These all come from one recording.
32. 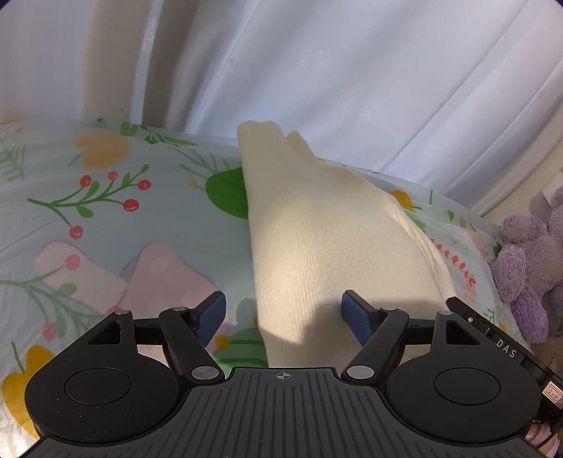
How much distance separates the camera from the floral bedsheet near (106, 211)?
17.8 centimetres
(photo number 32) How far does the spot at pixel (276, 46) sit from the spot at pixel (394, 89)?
18.0 centimetres
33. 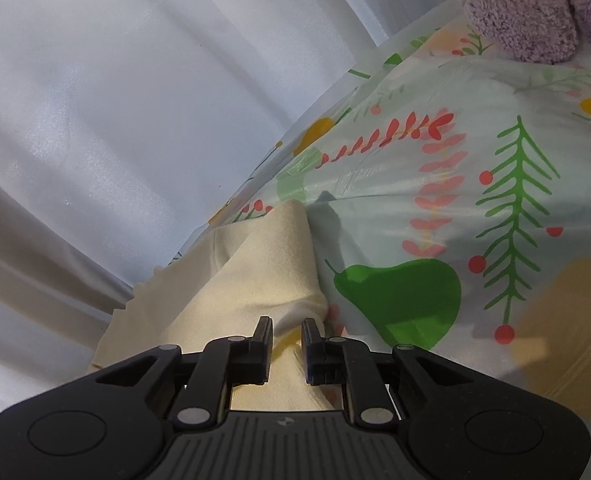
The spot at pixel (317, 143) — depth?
30.8 centimetres
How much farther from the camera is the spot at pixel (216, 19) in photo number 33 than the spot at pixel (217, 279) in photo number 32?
11.2 centimetres
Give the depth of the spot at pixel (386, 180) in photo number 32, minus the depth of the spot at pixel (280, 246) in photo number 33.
21.0 centimetres
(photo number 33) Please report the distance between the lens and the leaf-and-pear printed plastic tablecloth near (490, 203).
15.6 centimetres
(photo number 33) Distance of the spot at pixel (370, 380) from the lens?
7.0 centimetres
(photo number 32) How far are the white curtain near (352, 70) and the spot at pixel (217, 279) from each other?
29.4 centimetres
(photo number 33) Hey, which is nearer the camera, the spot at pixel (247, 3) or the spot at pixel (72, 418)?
the spot at pixel (72, 418)
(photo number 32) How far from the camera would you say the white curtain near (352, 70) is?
28.4 centimetres
